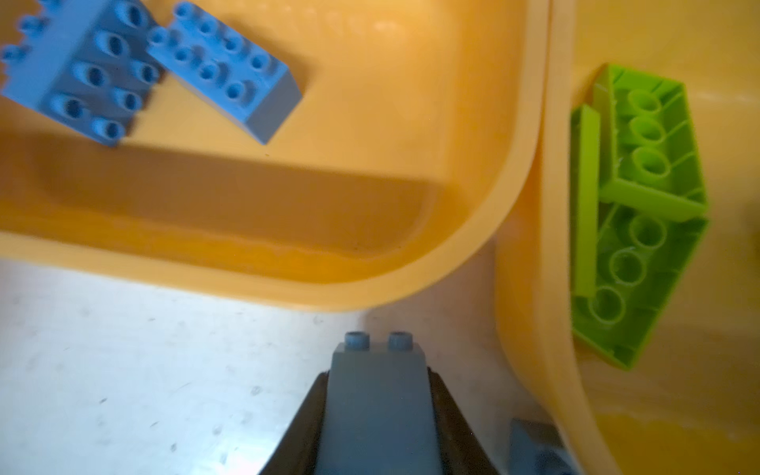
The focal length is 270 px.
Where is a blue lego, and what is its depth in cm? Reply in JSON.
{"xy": [241, 80], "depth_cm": 11.8}
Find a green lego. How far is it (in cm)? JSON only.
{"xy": [650, 170], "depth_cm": 10.1}
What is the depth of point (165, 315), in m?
0.126
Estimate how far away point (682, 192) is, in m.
0.095
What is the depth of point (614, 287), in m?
0.103
